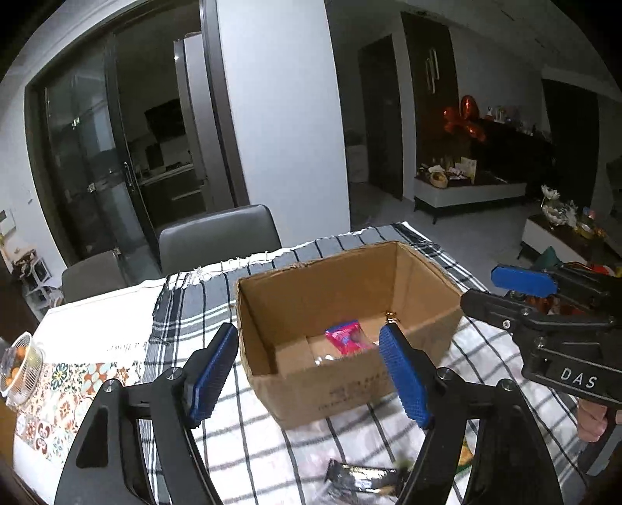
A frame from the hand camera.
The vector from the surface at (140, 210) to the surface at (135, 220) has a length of ten centimetres.
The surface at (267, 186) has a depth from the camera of one hundred twenty-nine centimetres.
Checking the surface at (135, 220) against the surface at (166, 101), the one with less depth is the surface at (135, 220).
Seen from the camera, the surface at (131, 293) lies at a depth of fifty-six centimetres.
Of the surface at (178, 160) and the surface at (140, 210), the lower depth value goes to the surface at (140, 210).
